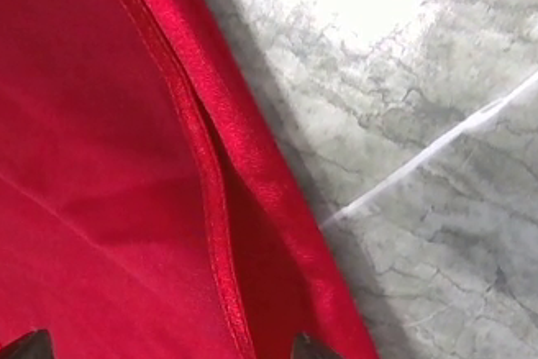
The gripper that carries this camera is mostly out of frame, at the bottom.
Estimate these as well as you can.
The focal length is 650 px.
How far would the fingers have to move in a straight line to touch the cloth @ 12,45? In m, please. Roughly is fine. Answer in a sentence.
The gap between the jaw tips and the cloth @ 12,45 is about 0.13 meters.
